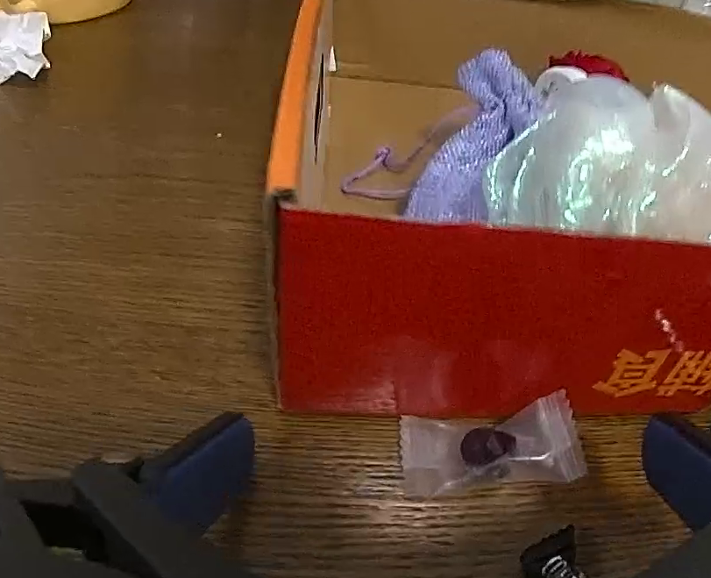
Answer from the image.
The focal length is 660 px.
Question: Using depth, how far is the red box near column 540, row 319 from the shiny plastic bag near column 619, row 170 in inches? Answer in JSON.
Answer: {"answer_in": 1.7}

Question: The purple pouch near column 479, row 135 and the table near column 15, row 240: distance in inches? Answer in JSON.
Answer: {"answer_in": 7.2}

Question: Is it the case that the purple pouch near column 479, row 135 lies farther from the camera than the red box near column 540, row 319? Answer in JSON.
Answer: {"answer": true}

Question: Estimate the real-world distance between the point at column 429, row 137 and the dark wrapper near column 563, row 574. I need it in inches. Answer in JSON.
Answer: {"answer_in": 8.7}

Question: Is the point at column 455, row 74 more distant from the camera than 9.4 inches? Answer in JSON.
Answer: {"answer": true}

